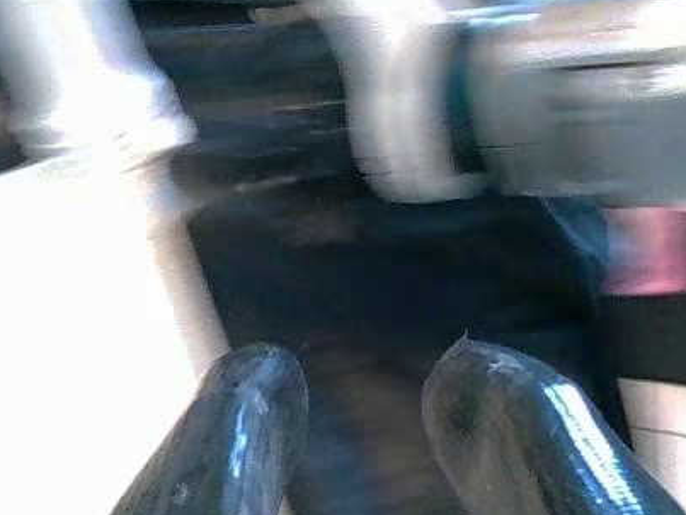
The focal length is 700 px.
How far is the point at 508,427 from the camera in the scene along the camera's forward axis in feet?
0.250

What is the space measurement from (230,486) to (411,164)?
0.135 m

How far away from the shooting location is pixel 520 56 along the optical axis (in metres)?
0.176

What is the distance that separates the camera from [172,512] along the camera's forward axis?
6.2 cm

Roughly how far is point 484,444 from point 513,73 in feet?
0.392

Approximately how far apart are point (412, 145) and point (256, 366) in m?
0.113

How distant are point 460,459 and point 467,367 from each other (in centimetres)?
1.2

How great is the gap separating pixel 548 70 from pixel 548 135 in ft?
0.052

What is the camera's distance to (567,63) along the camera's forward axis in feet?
0.562

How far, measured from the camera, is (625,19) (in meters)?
0.166

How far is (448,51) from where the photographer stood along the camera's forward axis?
0.183m

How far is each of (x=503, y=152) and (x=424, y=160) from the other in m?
0.020

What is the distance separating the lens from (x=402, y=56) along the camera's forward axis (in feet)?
0.596

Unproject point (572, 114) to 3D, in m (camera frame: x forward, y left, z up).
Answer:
(0.174, -0.056, 0.035)

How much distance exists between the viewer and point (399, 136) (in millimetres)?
187

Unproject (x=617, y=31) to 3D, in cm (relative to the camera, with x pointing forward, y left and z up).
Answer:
(16.7, -6.4, 5.3)

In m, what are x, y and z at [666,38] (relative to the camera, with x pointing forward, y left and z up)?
(0.162, -0.073, 0.050)

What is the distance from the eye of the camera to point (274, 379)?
3.46 inches
